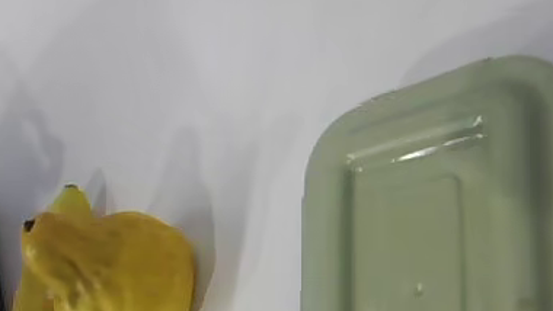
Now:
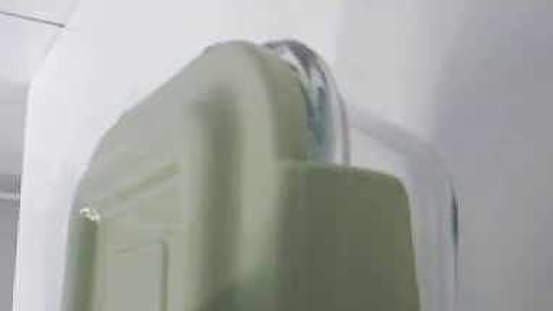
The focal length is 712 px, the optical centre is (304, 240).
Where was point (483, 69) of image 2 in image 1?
[552, 35]
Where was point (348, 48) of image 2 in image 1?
out of view
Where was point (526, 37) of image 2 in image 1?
out of view
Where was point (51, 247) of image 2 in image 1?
out of view
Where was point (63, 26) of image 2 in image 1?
out of view
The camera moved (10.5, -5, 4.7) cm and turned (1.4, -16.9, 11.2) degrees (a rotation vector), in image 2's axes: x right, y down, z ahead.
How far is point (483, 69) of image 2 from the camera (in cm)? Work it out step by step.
In image 1: (552, 35)
Lens distortion: small
With the camera's turn undone = (552, 35) rotated by (-1.4, 16.9, -11.2) degrees = (764, -50)
Shift in x = 764 - 483 = 281 px
Pixels from centre = 764 - 304 = 460 px
Depth = (focal length × move right - pixels from centre × move ahead) / shift = (712 × 10.5 - 460 × 4.7) / 281 = (7476 - 2162) / 281 = 5314 / 281 = 18.9 cm
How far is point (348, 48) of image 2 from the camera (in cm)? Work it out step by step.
In image 1: out of view, so can't triangulate
Estimated depth ≈ 25.0 cm
